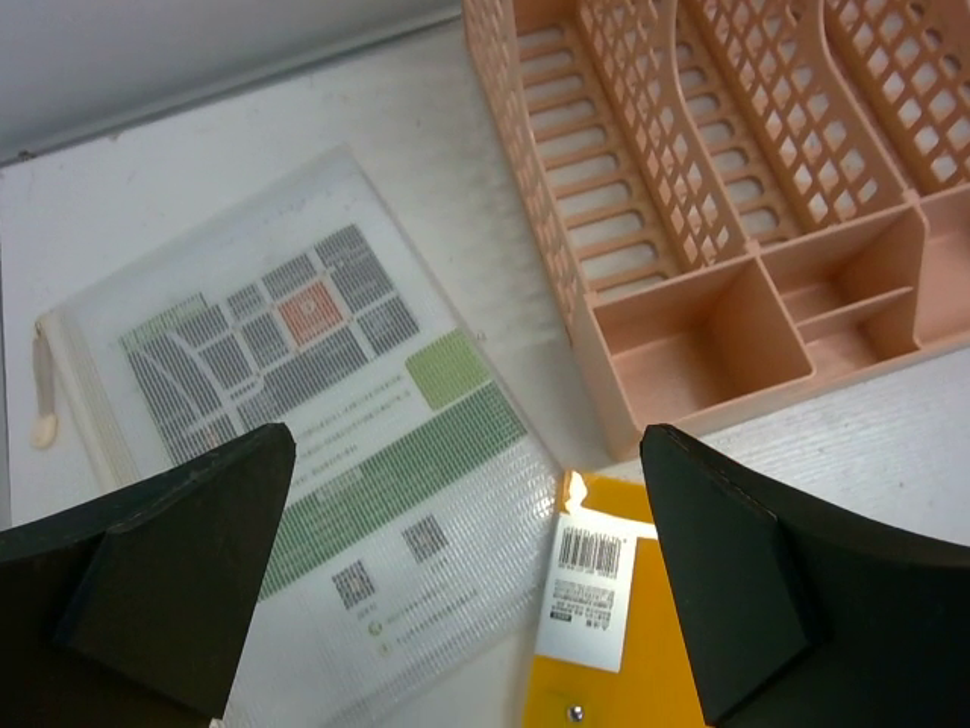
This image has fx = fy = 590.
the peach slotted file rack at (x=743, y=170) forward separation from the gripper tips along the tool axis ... 25.6 cm
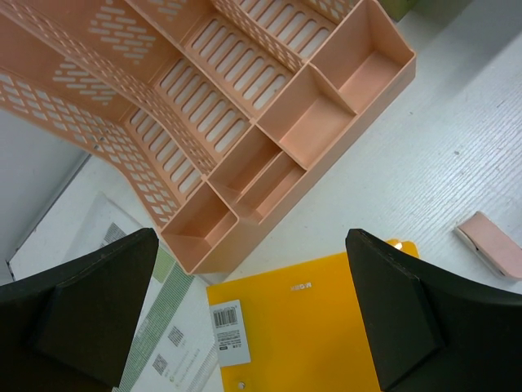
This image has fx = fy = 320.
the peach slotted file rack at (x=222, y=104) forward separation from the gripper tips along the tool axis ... 31.0 cm
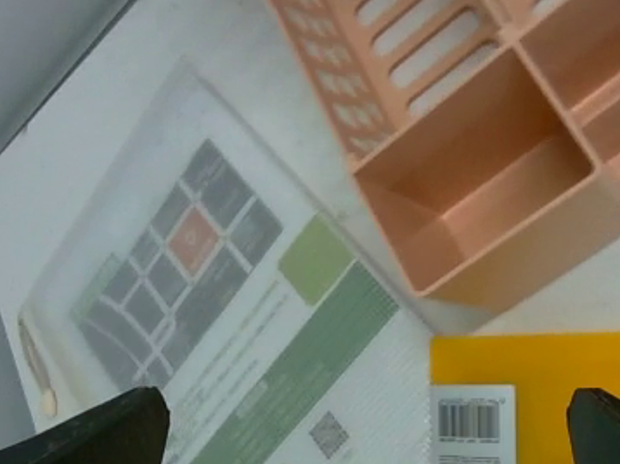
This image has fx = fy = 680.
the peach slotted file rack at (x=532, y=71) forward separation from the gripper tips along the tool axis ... 14.0 cm
